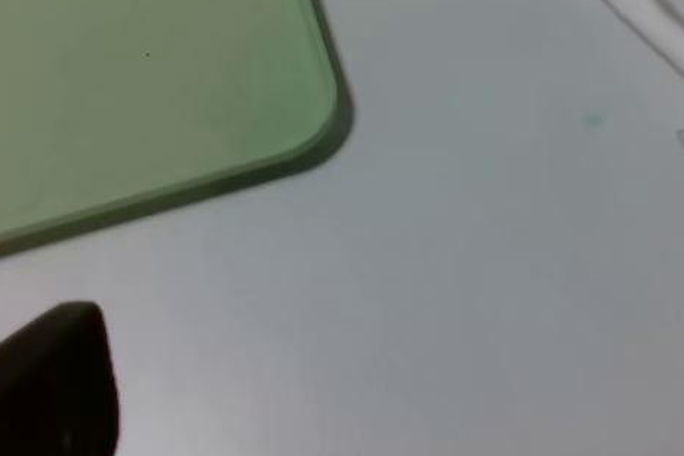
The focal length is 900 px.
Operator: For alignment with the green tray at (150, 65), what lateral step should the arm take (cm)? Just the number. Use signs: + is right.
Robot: -14.4
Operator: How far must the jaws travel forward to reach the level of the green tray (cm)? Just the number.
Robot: 31.5
